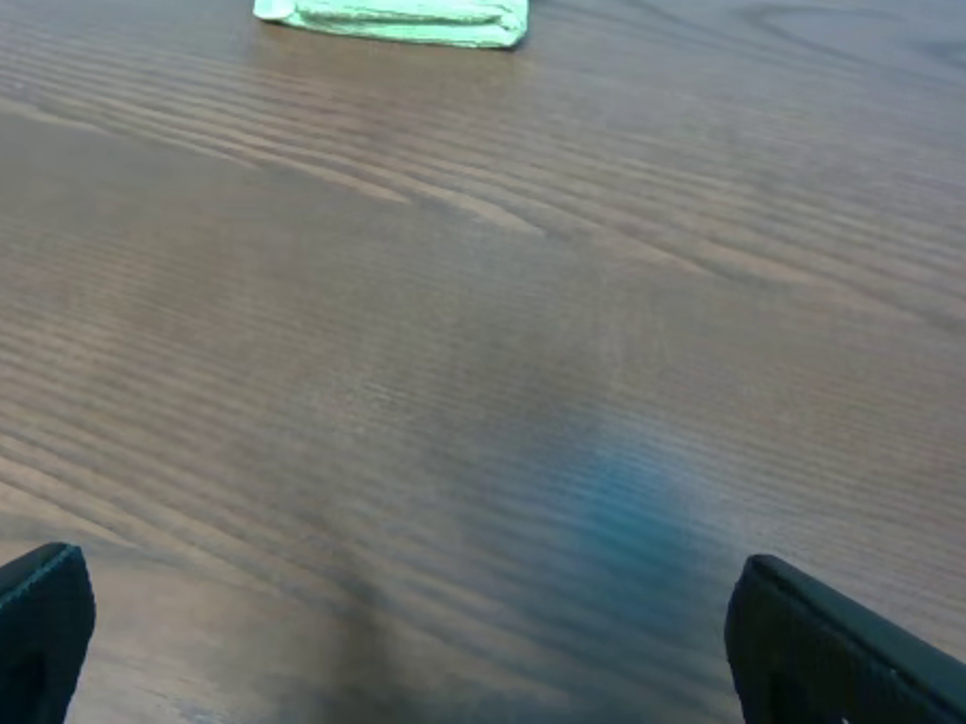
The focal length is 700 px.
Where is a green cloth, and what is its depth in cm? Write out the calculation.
Pixel: (446, 16)
Endpoints: (277, 21), (528, 12)
Size in the image = √((528 − 277)² + (21 − 12)²) = 251 px
True size ≈ 14.5 cm
Depth = focal length × true size / size in the image = 700 × 14.5 / 251 = 40.4 cm
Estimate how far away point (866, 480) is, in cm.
23.5
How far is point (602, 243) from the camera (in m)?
0.304
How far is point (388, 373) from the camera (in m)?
0.257
